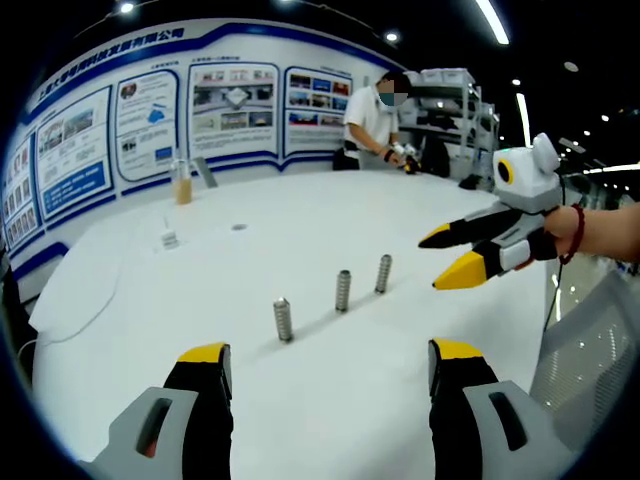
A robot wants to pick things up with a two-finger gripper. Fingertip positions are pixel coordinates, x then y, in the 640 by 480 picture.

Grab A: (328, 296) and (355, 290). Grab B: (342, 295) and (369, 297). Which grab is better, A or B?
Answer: A

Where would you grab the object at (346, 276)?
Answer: [[328, 294], [356, 292]]

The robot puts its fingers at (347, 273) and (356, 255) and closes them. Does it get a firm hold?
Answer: No

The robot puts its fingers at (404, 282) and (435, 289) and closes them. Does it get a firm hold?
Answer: No

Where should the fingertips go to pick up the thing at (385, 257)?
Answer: [[363, 269], [404, 281]]

